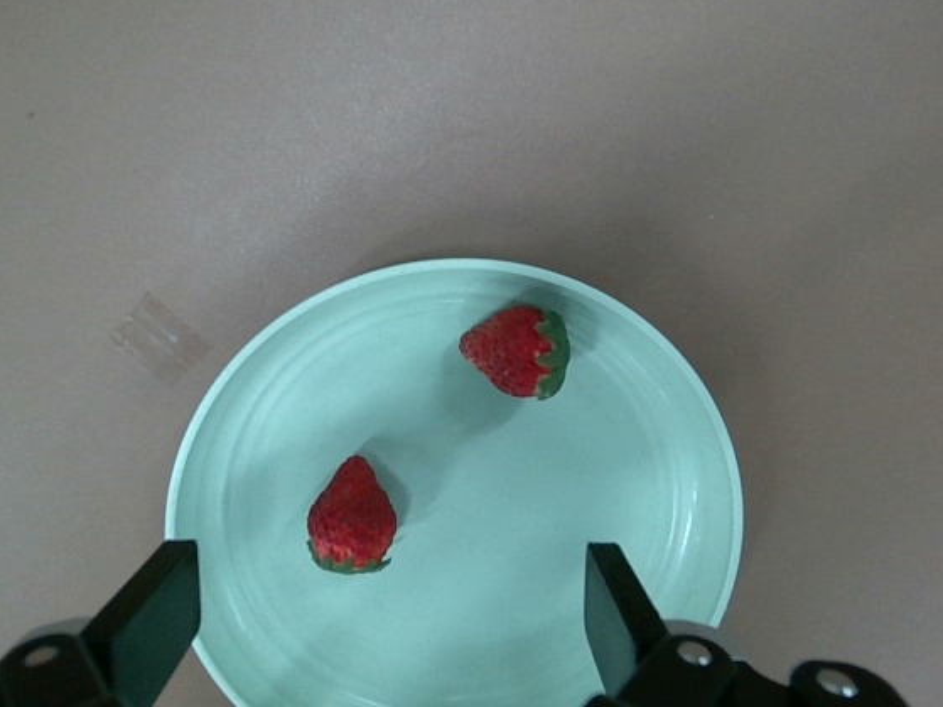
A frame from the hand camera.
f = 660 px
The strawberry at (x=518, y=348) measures 36 mm across.
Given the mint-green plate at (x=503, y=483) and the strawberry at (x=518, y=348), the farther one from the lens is the mint-green plate.
